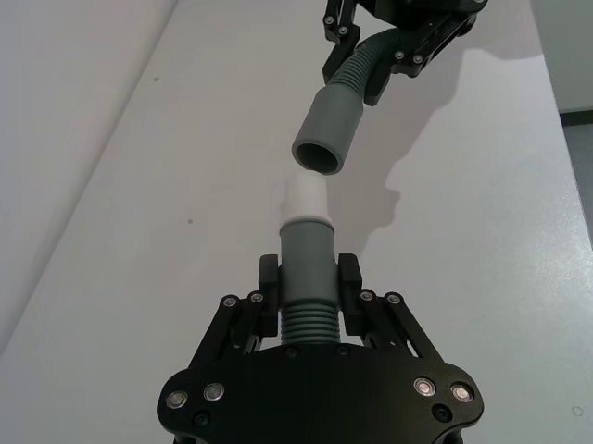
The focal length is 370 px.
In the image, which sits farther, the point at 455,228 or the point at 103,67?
the point at 103,67

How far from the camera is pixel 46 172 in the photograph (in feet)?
1.349

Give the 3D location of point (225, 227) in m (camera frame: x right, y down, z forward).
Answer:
(-0.063, 0.003, 0.330)

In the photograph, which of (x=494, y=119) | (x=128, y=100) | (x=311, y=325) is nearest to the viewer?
(x=311, y=325)

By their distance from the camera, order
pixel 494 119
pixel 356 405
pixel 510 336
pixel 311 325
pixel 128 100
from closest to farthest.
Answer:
pixel 356 405 < pixel 311 325 < pixel 510 336 < pixel 494 119 < pixel 128 100

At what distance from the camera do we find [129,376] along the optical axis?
0.852 feet

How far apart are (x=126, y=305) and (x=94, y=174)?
0.189 meters

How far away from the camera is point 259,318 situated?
0.469 ft

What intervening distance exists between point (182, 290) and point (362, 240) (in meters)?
0.152

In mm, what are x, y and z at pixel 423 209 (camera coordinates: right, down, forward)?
(109, -12, 309)

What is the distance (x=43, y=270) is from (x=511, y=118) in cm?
47.1

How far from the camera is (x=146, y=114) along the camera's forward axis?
0.464 metres

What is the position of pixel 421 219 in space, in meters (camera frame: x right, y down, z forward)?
(0.104, -0.003, 0.303)

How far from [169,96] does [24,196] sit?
8.27 inches

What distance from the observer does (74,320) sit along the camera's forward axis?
29.5 centimetres

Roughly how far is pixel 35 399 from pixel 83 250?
0.130 metres

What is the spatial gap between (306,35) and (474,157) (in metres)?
0.319

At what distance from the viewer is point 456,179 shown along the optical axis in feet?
1.056

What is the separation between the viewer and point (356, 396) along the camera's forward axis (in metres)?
0.094

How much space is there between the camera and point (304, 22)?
54.5cm

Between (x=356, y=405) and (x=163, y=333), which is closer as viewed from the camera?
(x=356, y=405)

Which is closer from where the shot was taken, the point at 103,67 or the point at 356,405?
the point at 356,405

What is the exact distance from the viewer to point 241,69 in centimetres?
49.5
